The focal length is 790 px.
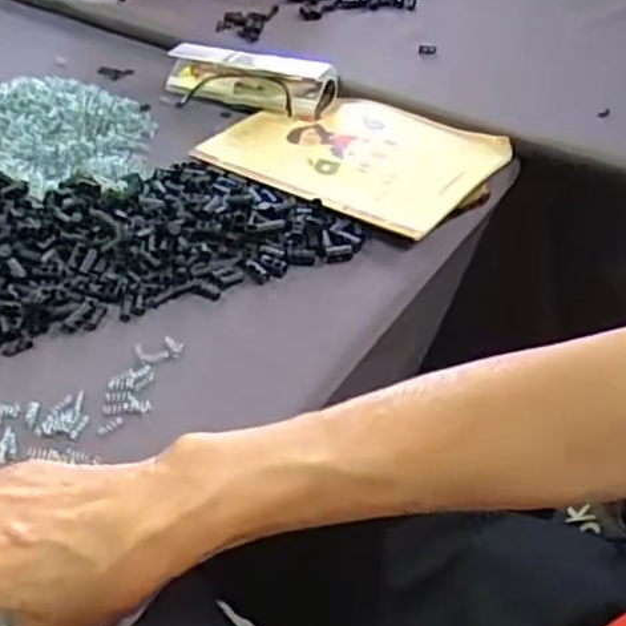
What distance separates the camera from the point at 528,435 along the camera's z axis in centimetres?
31.5

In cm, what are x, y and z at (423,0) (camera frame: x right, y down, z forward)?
(12.0, -33.9, 82.5)

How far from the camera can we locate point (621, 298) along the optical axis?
838 millimetres

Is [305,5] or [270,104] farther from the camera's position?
[305,5]

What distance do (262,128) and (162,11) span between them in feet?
0.87

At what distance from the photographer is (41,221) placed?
54.1 centimetres

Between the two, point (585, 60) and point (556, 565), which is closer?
point (556, 565)

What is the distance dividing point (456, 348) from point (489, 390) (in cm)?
56.6

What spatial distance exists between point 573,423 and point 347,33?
0.60 m

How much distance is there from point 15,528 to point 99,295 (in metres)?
0.22

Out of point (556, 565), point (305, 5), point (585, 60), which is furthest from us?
point (585, 60)

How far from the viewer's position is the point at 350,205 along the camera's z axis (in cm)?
55.8

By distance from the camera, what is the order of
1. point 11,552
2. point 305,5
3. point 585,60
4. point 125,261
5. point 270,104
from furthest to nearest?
point 585,60
point 305,5
point 270,104
point 125,261
point 11,552

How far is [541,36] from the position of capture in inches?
35.81

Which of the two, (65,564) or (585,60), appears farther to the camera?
(585,60)

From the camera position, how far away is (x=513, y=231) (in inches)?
30.80

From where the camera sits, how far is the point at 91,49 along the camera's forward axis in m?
0.80

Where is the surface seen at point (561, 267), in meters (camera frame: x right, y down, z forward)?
(0.260, -0.048, 0.813)

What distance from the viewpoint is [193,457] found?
1.068 feet

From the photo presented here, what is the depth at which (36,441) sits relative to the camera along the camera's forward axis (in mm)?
423

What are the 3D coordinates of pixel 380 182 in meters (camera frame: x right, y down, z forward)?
(0.050, -0.097, 0.575)

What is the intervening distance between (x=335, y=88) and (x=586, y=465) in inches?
18.15

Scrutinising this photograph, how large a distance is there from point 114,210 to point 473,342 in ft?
1.51
